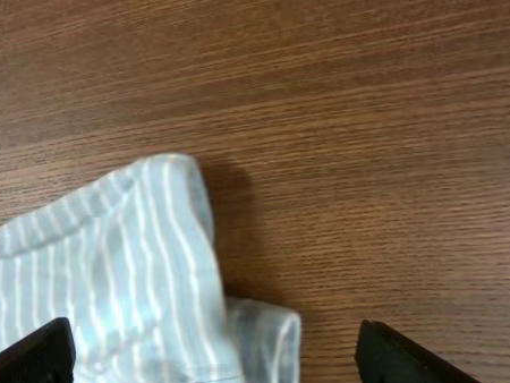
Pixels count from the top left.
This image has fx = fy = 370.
### Tell me whether the striped fabric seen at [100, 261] sits left of the fingers.
Options: Yes | No
Yes

### How deep is the striped fabric relative to the fingertips, in the gripper's pointing direction?
Options: 0.079 m | 0.394 m | 0.230 m | 0.135 m
0.079 m

